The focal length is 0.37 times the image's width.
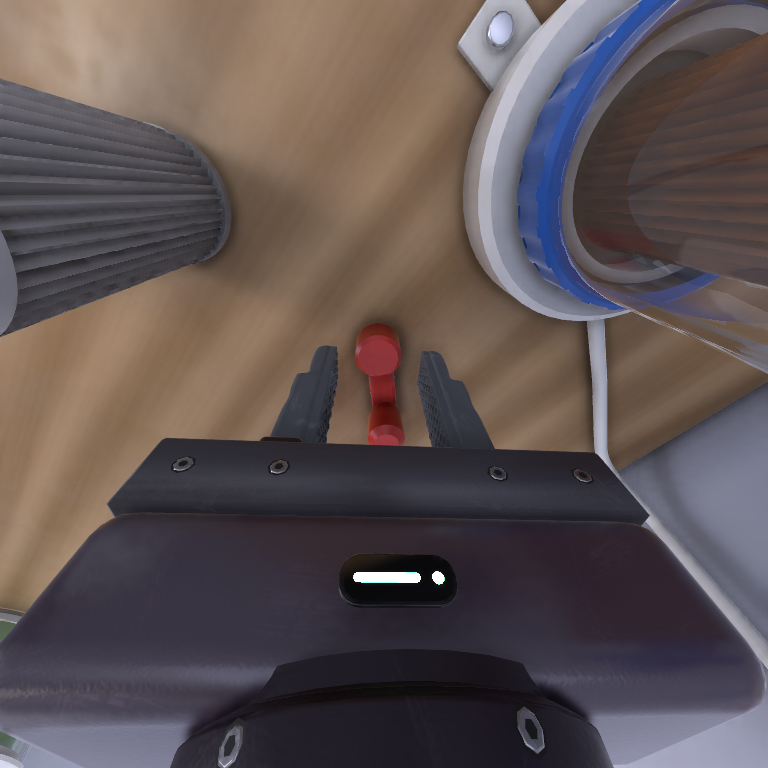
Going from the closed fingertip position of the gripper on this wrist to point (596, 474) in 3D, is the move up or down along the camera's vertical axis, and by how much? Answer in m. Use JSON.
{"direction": "down", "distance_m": 0.032}

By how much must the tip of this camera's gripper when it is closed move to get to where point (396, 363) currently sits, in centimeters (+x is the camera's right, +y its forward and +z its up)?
(1.0, 1.0, 0.2)

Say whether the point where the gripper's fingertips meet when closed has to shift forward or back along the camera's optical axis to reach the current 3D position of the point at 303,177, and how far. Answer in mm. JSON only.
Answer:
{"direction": "back", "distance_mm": 20}

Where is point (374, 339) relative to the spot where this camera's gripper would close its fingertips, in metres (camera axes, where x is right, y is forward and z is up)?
(-0.002, 0.003, 0.014)

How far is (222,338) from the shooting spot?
0.18 m

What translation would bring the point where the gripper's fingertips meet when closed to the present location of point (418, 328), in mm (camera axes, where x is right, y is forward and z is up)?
(23, 21, 23)

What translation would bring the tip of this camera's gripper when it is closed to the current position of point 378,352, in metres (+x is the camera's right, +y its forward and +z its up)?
(0.000, 0.006, 0.007)

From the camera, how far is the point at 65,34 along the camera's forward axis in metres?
0.12

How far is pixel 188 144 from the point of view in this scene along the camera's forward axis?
13.1cm

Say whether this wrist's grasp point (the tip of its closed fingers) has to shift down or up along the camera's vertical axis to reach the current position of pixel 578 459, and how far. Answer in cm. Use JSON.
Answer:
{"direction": "down", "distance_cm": 2.9}

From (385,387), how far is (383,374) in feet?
0.07

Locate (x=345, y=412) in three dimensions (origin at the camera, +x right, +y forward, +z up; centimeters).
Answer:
(-2.7, 21.6, -2.0)

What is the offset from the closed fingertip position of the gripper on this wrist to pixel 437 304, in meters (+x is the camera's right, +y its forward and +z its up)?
(0.033, 0.013, 0.036)

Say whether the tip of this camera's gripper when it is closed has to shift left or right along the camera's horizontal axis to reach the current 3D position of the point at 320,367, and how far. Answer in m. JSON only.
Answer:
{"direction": "left", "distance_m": 0.025}

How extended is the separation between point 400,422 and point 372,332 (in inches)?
2.23

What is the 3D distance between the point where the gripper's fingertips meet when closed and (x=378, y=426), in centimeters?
3.8

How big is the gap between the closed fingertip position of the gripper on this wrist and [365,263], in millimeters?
55

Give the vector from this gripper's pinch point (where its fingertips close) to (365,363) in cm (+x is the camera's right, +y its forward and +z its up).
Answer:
(-0.8, 1.0, 0.2)

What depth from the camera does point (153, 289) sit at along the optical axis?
0.554ft
